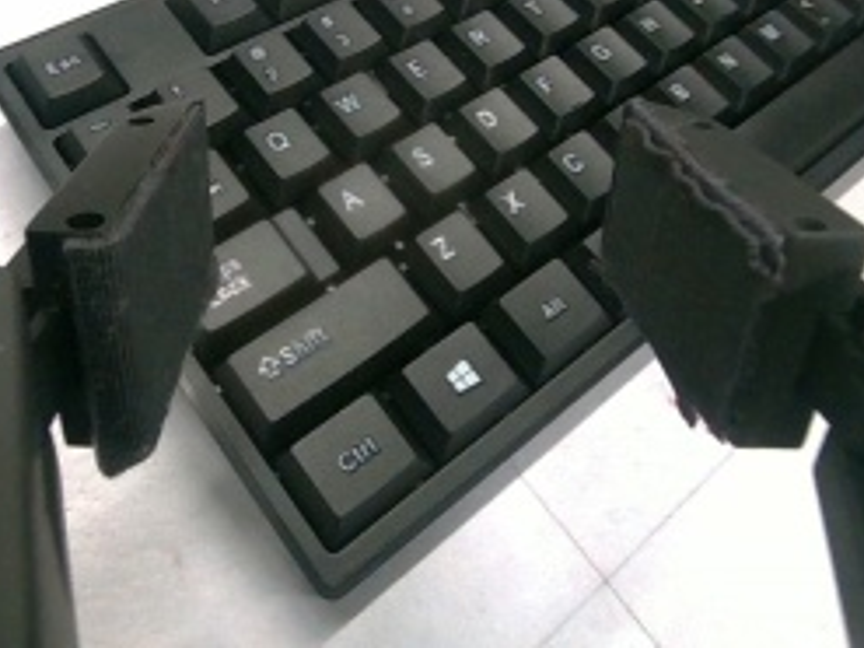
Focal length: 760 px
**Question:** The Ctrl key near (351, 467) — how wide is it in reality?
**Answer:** 2.1 centimetres

